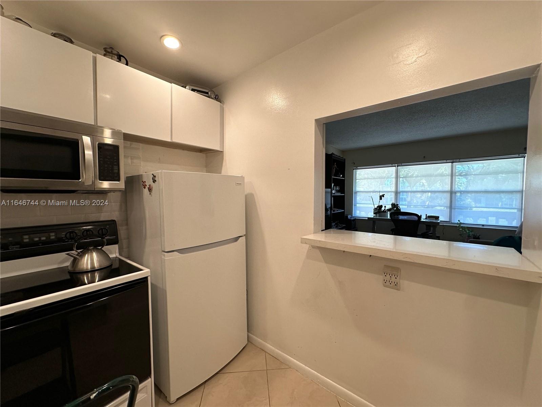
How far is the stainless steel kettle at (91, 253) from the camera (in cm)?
125.4
